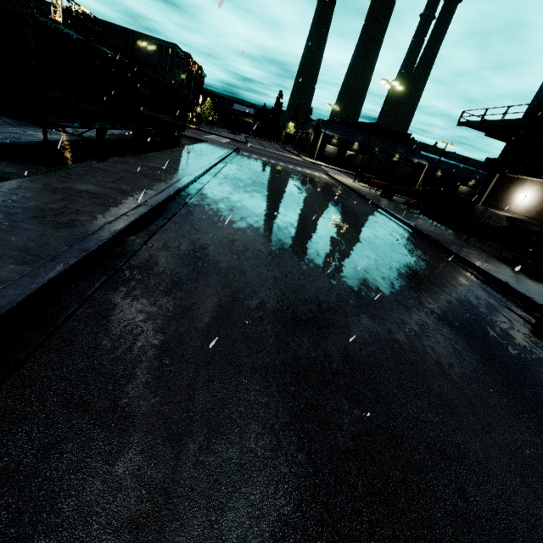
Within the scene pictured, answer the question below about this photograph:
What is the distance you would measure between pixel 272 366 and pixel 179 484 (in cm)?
162

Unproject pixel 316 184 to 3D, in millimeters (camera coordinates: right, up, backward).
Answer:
(3668, 7162, -22359)

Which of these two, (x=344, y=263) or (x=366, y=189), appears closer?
(x=344, y=263)

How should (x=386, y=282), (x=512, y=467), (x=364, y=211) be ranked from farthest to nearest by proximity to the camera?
(x=364, y=211), (x=386, y=282), (x=512, y=467)

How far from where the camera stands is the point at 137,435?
2.39 metres

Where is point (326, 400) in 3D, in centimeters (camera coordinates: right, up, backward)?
(66, -156, -326)

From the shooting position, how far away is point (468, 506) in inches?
103

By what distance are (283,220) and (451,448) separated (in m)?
8.05

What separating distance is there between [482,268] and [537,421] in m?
7.86

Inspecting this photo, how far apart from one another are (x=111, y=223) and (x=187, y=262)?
166 cm

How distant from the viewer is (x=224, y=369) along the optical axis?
328 cm

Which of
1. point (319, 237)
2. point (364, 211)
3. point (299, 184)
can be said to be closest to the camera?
point (319, 237)

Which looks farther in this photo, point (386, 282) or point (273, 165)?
point (273, 165)

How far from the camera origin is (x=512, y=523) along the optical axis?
2.58 metres

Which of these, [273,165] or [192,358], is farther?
[273,165]

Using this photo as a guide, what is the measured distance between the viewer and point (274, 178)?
747 inches

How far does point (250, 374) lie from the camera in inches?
130

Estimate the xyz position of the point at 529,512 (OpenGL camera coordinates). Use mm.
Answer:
(2578, -2408, -2709)

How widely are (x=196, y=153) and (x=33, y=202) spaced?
14211 mm

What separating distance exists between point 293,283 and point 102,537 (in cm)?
450

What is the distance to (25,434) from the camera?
7.16 feet

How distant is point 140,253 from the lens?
5172 mm

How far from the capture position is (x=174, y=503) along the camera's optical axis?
2049 millimetres
